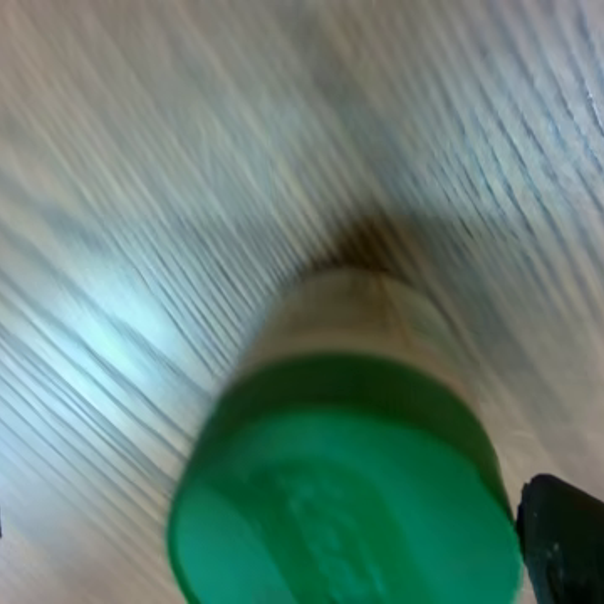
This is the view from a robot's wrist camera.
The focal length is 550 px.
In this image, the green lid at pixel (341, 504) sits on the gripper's right.
